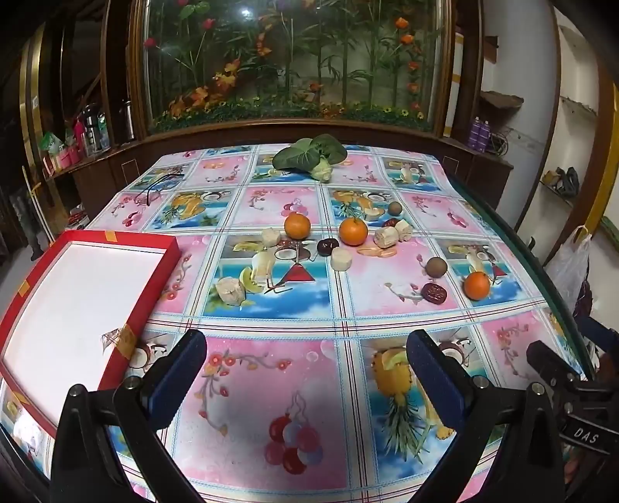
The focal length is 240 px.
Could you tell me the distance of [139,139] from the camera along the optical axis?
105.2cm

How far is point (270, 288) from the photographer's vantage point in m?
0.242

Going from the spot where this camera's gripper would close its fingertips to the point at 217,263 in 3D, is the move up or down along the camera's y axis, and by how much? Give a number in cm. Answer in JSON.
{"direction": "up", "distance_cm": 3.3}

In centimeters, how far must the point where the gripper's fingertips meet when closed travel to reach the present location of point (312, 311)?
9.1

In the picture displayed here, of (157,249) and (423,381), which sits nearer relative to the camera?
(423,381)

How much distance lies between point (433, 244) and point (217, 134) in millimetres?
1215

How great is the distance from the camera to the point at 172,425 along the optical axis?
0.131m

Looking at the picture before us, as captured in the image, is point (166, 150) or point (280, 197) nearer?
point (280, 197)

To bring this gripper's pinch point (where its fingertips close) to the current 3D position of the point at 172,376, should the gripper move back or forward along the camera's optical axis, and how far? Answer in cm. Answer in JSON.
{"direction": "back", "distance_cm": 6.0}

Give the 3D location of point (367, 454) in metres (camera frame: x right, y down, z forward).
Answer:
(0.042, 0.133, 0.121)

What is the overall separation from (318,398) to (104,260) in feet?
1.139

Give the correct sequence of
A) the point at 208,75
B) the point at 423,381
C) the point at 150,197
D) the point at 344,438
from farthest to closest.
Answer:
the point at 208,75 > the point at 150,197 > the point at 344,438 > the point at 423,381

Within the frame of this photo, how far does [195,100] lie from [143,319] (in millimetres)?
1356

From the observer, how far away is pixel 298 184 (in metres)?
0.436

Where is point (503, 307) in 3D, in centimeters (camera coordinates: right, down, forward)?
(23.3, 5.4, 20.7)

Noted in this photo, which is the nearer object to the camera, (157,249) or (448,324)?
(448,324)

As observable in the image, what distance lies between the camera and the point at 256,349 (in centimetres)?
19.0

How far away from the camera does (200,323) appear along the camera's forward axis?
20.9cm

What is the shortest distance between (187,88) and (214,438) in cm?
151.0

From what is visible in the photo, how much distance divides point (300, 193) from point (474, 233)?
0.307 meters

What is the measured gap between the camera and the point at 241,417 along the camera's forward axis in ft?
0.473

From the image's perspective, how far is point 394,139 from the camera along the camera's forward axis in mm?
1162

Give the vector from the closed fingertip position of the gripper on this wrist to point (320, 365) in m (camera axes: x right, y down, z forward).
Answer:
(0.011, 0.048, 0.049)

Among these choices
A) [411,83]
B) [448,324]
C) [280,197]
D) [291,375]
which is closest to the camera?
[291,375]

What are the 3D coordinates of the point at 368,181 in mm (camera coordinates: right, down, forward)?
(124, -163, 454)

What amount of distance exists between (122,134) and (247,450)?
5.739ft

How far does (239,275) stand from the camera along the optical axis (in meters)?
0.258
